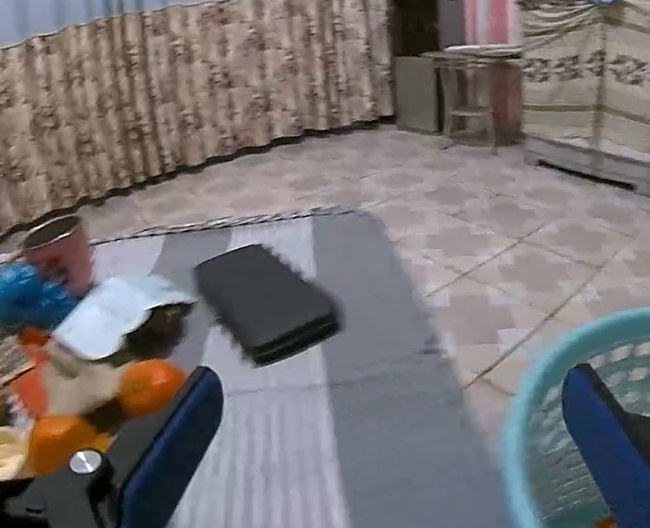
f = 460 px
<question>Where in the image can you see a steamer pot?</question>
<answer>Not in view.</answer>
<question>Point to the pink cup, then give the depth in cm.</question>
<answer>x=57, y=248, 39.5 cm</answer>
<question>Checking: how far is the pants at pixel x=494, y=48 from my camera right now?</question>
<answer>No pants visible.</answer>
<question>Where in the image can you see the black case?</question>
<answer>x=270, y=304</answer>
<question>How much further away from here is the spot at pixel x=524, y=13 than the oranges at pixel x=152, y=387?</question>
<answer>About 150.1 cm.</answer>
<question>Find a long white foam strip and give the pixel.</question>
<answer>Not in this picture.</answer>
